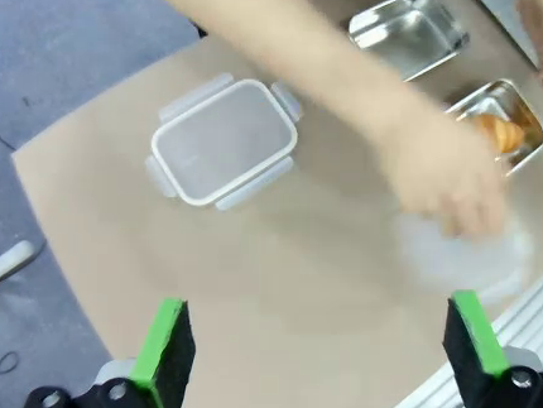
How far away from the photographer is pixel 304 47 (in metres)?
0.394

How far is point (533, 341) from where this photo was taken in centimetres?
72.6

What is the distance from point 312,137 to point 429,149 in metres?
0.277

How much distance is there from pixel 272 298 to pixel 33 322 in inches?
46.79

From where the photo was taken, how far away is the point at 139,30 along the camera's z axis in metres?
1.657

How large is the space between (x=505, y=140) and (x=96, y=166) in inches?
23.54

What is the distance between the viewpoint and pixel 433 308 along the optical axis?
60.1 cm

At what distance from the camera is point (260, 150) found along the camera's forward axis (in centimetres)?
62.8

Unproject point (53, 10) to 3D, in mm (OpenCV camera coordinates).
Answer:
(-931, -785, 1654)

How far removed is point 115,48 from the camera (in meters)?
1.636

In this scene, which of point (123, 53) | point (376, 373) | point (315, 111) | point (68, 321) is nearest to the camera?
point (376, 373)

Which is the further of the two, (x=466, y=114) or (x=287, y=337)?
(x=466, y=114)

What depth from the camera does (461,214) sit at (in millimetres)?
395

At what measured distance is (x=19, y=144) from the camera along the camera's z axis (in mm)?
1532

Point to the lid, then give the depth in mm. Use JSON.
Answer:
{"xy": [221, 140], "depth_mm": 629}

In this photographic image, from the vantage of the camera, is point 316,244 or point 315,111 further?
point 315,111

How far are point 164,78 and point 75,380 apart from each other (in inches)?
46.27

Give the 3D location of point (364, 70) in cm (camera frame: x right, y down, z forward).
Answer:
(8.2, -11.9, 39.1)
